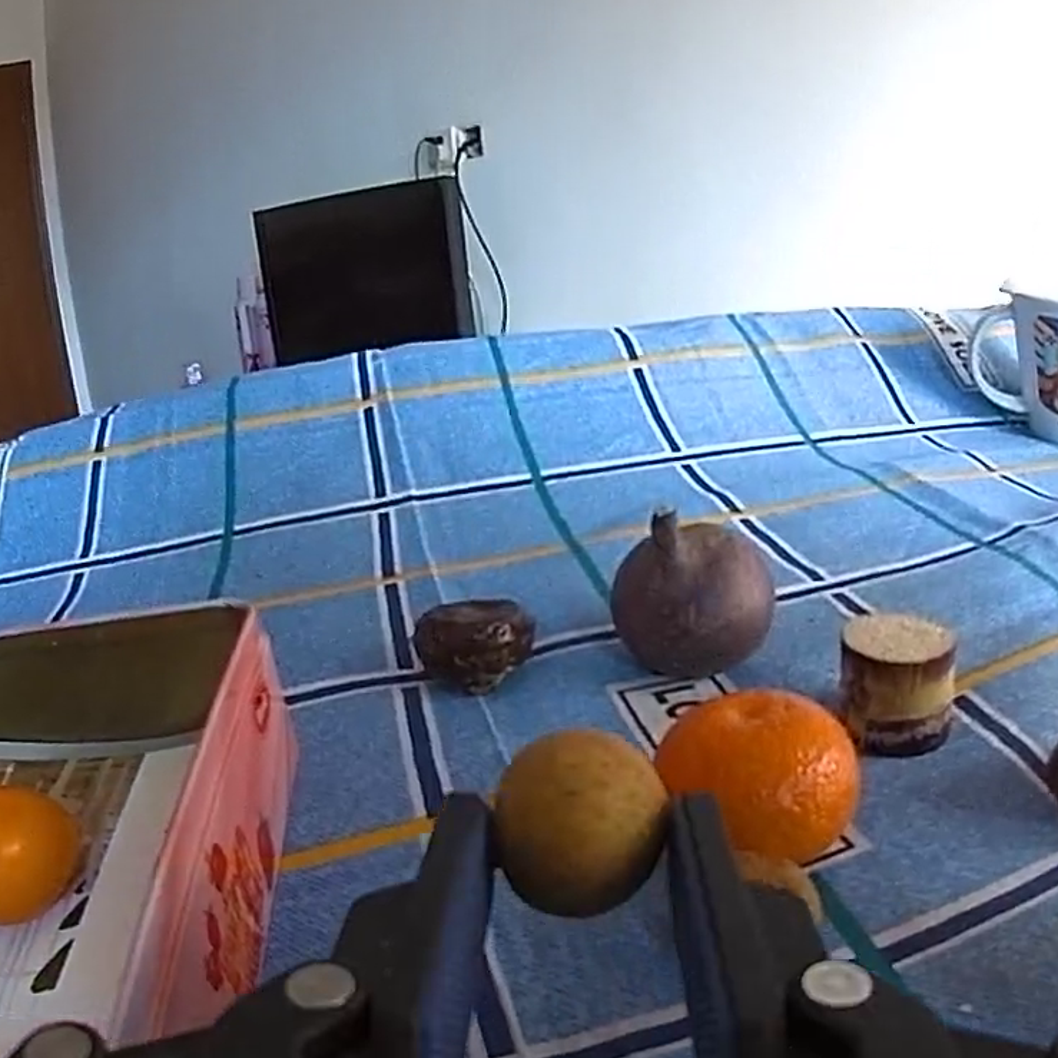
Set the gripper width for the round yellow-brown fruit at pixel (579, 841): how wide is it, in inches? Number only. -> 0.9
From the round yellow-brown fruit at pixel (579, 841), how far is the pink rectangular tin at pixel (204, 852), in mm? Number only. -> 87
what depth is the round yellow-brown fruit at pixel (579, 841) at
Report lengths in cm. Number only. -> 11.0
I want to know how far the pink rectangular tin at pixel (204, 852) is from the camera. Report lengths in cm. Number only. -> 15.4
